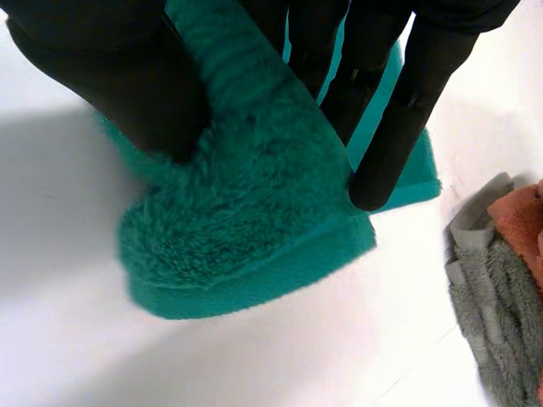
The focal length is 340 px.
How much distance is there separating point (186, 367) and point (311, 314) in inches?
3.45

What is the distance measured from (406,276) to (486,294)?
0.239ft

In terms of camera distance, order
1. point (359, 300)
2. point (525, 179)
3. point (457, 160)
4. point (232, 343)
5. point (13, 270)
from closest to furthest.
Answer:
point (13, 270) < point (232, 343) < point (359, 300) < point (457, 160) < point (525, 179)

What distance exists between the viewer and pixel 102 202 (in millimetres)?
171

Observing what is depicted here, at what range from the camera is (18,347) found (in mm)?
148

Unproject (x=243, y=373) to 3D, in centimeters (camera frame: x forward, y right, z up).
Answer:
(20.0, -1.7, -10.0)

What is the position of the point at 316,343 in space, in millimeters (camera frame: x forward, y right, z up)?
(229, 30, -95)

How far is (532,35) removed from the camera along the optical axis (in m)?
0.481

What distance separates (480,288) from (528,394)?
0.093 metres

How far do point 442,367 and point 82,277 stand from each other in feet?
0.959

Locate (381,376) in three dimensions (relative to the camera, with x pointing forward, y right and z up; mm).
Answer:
(256, 83, -131)

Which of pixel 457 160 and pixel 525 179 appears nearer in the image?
pixel 457 160

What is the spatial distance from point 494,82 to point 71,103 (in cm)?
44.4

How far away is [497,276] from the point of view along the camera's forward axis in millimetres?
287

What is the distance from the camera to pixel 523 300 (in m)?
0.274

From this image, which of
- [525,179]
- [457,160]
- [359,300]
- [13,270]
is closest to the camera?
[13,270]

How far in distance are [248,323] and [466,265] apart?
204 mm

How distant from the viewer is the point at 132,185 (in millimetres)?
179

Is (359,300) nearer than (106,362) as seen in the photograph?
No

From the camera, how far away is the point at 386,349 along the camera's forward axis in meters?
0.262

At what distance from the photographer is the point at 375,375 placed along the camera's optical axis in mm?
253

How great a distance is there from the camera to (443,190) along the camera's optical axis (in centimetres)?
32.1

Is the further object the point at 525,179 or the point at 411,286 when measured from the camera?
the point at 525,179
